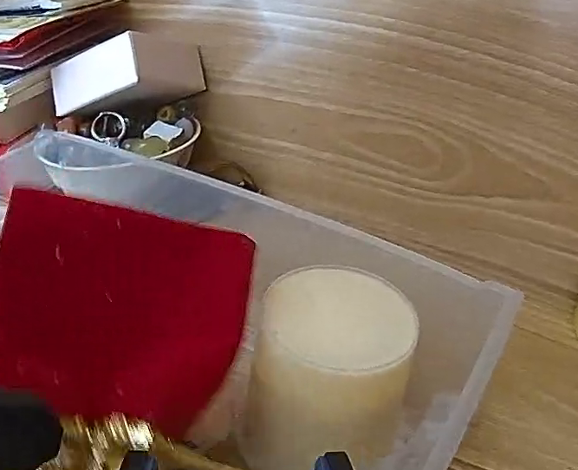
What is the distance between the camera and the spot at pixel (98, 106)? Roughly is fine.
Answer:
0.31m
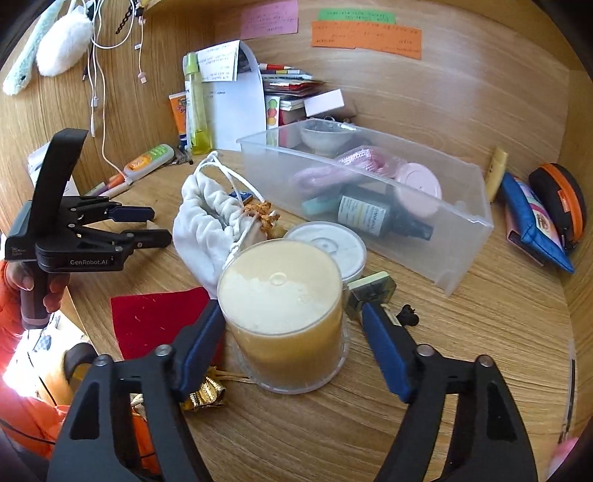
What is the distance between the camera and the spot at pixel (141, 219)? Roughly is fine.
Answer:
0.22m
